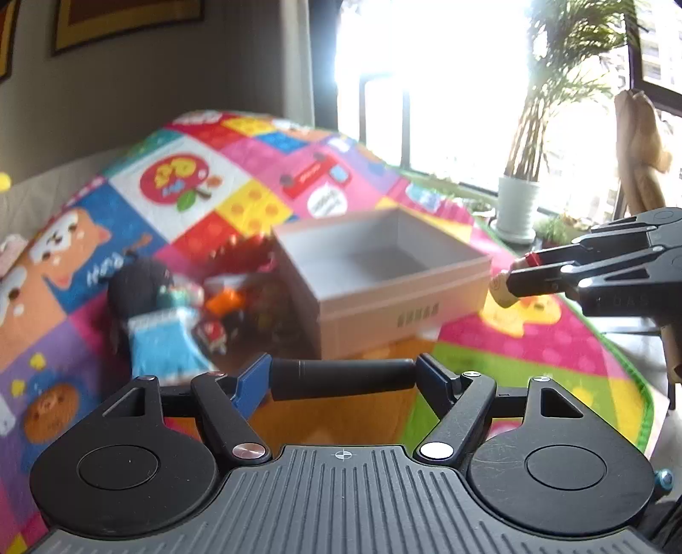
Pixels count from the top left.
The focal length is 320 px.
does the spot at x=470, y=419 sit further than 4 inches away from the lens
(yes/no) No.
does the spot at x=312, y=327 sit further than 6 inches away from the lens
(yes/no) Yes.
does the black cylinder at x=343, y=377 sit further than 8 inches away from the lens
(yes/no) No.
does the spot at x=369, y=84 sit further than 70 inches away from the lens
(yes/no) Yes.
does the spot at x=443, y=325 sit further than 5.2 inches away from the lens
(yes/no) Yes.
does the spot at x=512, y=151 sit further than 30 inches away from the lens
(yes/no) Yes.
